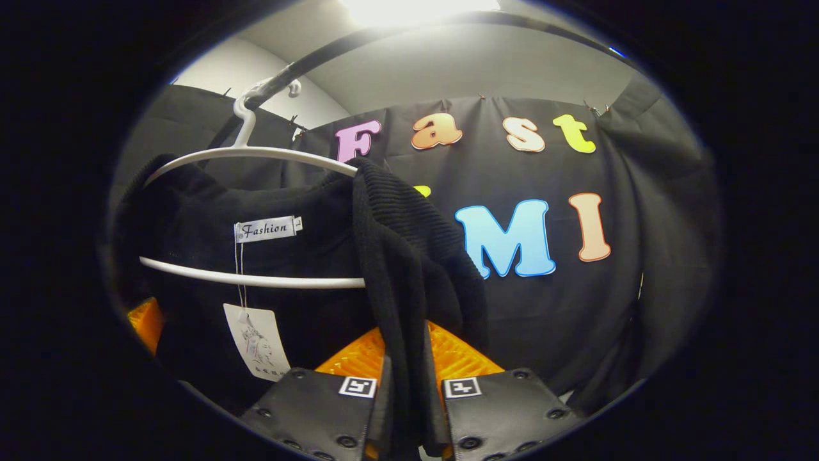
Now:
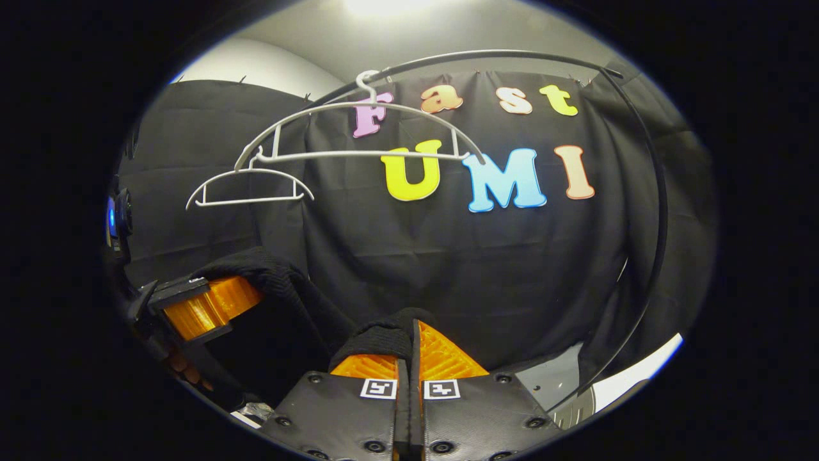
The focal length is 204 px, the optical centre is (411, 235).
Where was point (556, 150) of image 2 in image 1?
[571, 199]
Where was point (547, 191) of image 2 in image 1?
[556, 255]
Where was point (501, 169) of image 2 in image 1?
[504, 227]
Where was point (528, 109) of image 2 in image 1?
[540, 145]
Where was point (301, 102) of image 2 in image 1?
[286, 125]
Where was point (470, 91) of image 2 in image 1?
[472, 122]
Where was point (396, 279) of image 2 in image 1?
hidden
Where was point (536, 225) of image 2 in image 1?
[539, 296]
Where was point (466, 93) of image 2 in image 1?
[467, 125]
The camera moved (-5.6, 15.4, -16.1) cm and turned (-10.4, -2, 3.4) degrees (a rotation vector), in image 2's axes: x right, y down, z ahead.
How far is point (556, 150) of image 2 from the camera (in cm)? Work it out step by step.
Same point in image 1: (571, 199)
Lens distortion: too large to triangulate
Depth ~ 68.4 cm
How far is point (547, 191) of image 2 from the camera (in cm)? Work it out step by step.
Same point in image 1: (556, 255)
Lens distortion: too large to triangulate
Depth ~ 72.3 cm
